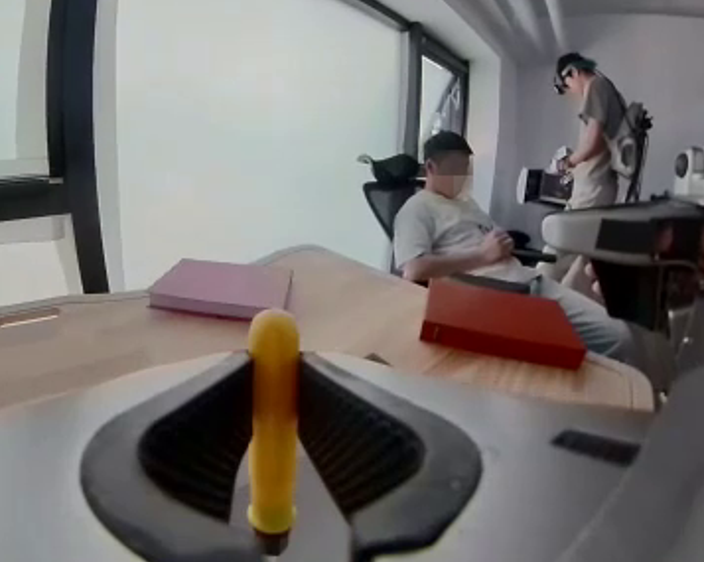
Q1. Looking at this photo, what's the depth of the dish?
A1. I can't tell, because I don't see any dish.

Q2. Which is closer to where the photo was taken from, the screwdriver or the spot at [312, 140]?
A2. the screwdriver

Q3. Looking at this photo, what's the depth of the spot at [186, 328]?
A3. about 41.9 cm

